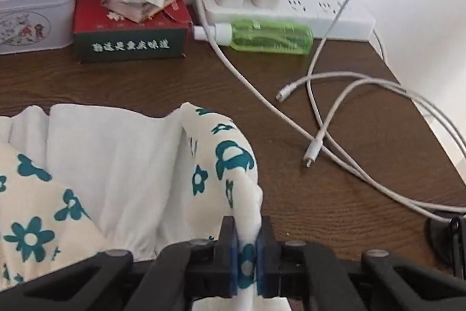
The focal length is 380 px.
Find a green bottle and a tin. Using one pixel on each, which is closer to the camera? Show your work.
Green bottle: at (271, 35), depth ≈ 38.0 cm
Tin: at (23, 18), depth ≈ 28.8 cm
Depths: 28.8 < 38.0
Answer: tin
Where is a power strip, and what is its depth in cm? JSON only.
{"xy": [297, 12], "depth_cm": 40.1}
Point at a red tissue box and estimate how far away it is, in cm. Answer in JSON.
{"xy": [132, 33], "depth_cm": 31.7}
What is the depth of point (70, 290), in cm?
7.5
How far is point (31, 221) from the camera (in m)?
0.207
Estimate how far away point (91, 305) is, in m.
0.066
